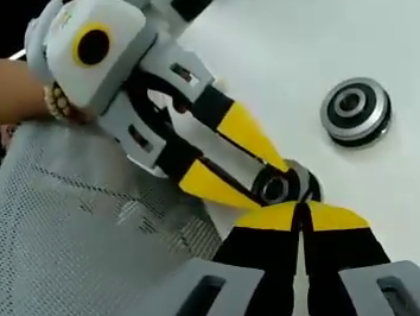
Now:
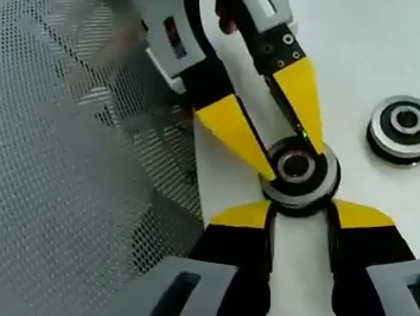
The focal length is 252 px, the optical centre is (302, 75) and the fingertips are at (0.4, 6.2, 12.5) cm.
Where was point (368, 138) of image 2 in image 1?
[328, 134]
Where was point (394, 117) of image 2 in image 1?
[337, 107]
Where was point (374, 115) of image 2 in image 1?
[322, 114]
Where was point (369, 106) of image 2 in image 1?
[317, 107]
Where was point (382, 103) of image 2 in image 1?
[326, 99]
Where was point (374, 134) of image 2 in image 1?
[329, 130]
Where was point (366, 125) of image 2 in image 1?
[320, 124]
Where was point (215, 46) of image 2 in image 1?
[177, 128]
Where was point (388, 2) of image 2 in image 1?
[306, 4]
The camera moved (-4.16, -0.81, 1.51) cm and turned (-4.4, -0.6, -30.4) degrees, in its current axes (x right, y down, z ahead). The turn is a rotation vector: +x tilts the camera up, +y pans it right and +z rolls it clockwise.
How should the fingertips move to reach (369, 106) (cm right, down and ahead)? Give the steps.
In image 1: (317, 107)
Lens distortion: small
Corrected for the turn = (317, 107) rotated by (4.4, 0.6, 30.4) degrees = (306, 92)
Disparity in x = 306 − 369 = -63 px
Pixels from centre = 306 − 302 = 4 px
Depth = (focal length × move right − pixels from centre × move ahead) / disparity = (252 × (-4.16) − 4 × 1.51) / (-63) = (-1048.32 − 6.04) / (-63) = -1054.36 / (-63) = 16.7 cm
Right of the camera = (x − centre x) × depth / focal length = (369 − 302) × 16.7 / 252 = 4.4 cm
Down from the camera = (y − centre y) × depth / focal length = (106 − 75) × 16.7 / 252 = 2.1 cm
Offset = (right, down, depth) − fingertips = (4.4, 2.1, 16.7) − (0.4, 6.2, 12.5) = (4.0, -4.1, 4.2) cm
Between the fingers? no
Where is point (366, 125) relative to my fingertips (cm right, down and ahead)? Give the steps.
In image 1: (320, 124)
Lens distortion: small
Corrected for the turn = (320, 124) rotated by (4.4, 0.6, 30.4) degrees = (300, 108)
Disparity in x = 300 − 366 = -66 px
Pixels from centre = 300 − 302 = -2 px
Depth = (focal length × move right − pixels from centre × move ahead) / disparity = (252 × (-4.16) − (-2) × 1.51) / (-66) = (-1048.32 − (-3.02)) / (-66) = -1045.3 / (-66) = 15.8 cm
Right of the camera ≈ 4.2 cm
Down from the camera ≈ 3.3 cm
Offset = (right, down, depth) − fingertips = (4.2, 3.3, 15.8) − (0.4, 6.2, 12.5) = (3.8, -2.9, 3.3) cm
Between the fingers? no
